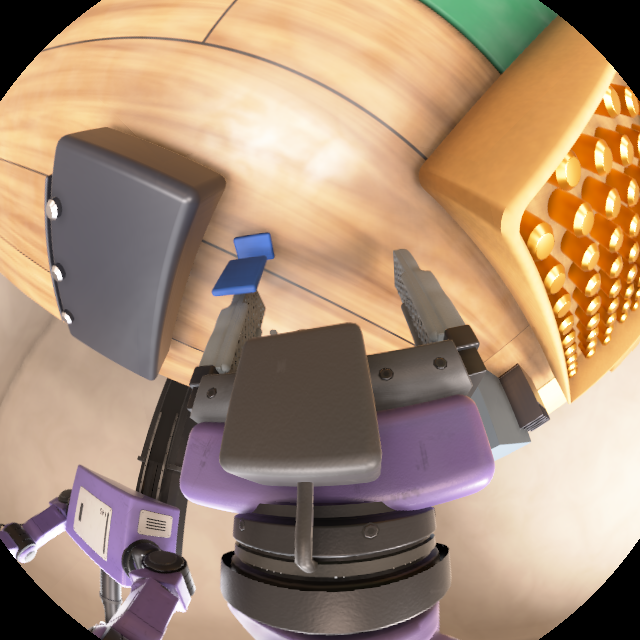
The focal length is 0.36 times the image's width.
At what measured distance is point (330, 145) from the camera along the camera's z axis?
4.67 inches

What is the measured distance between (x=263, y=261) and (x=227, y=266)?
0.025 meters

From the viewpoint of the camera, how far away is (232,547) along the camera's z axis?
88.7 cm

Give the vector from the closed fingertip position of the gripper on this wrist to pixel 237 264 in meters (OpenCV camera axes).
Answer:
(-0.057, -0.009, -0.013)

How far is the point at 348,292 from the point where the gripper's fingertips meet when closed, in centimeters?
4.8

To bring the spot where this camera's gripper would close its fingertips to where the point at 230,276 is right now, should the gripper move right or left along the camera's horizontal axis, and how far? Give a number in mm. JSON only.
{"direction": "left", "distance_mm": 57}

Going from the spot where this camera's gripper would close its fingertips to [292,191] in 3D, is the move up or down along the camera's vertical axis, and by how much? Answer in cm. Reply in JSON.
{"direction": "up", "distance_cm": 5.9}

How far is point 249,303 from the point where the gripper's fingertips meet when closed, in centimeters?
5.2

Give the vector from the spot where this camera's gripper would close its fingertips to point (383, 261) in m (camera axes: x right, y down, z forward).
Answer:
(0.048, -0.020, 0.022)

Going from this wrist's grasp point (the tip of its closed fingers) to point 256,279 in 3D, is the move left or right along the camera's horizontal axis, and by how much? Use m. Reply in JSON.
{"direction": "left", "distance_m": 0.039}

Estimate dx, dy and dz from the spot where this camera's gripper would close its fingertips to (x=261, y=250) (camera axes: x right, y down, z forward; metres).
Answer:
(-0.047, -0.025, 0.009)

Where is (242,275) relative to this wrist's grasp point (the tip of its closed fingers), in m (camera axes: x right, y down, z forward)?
(-0.049, 0.001, -0.024)

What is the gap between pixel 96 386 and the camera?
3.371ft

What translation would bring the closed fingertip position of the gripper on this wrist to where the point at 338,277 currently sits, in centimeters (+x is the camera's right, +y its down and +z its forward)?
(1.2, -0.8, 3.2)

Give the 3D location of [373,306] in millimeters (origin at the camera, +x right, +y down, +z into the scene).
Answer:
(49, -12, 210)

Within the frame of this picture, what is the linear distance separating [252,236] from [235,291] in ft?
0.184

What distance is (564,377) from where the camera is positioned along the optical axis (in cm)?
15.3

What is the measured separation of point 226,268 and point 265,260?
26 millimetres

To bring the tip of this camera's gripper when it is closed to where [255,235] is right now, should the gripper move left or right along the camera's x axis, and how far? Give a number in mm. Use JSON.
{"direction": "left", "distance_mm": 50}

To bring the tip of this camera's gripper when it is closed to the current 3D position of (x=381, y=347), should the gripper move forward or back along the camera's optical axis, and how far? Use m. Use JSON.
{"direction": "forward", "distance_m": 0.094}
